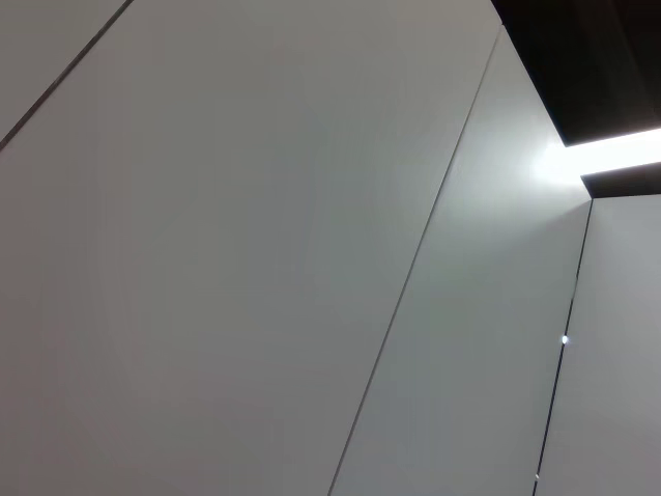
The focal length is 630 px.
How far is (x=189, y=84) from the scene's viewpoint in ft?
1.67

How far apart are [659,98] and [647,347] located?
209.1 cm

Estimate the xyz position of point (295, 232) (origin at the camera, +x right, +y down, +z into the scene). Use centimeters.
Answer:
(-3.3, -1.4, 59.5)

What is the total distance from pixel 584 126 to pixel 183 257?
2.92 meters

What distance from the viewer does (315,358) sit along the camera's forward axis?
607 mm

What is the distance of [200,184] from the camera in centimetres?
51.2

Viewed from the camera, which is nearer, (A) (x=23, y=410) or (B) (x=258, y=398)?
(A) (x=23, y=410)

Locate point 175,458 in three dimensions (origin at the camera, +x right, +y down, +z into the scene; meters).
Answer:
(-0.117, 0.159, 0.480)

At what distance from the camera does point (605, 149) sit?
2.72 metres

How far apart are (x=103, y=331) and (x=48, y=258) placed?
0.06 m

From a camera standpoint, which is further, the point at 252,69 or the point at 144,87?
the point at 252,69

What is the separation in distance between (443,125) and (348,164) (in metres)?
0.22

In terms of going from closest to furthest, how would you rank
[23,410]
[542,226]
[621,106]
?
[23,410] < [542,226] < [621,106]

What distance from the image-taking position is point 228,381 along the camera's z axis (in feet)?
1.72

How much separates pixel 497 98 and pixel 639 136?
1.93 m

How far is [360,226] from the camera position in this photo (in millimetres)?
673

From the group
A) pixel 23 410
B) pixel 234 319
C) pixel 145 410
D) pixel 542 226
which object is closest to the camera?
pixel 23 410

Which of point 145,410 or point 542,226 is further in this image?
point 542,226

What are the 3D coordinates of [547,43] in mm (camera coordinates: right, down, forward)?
(946, -895, 2796)

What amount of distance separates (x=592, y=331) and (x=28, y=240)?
0.96m

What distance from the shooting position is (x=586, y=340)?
1.10m

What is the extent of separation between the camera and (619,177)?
3032 mm

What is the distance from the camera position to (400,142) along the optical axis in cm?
74.3
